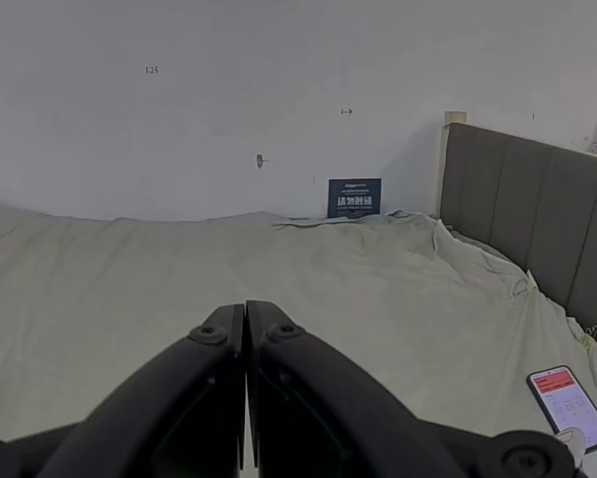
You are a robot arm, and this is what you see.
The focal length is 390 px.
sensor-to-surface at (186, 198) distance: 120.2 cm
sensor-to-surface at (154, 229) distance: 106.8 cm
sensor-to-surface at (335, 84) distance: 112.1 cm
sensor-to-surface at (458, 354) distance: 59.3 cm
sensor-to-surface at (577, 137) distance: 130.3 cm
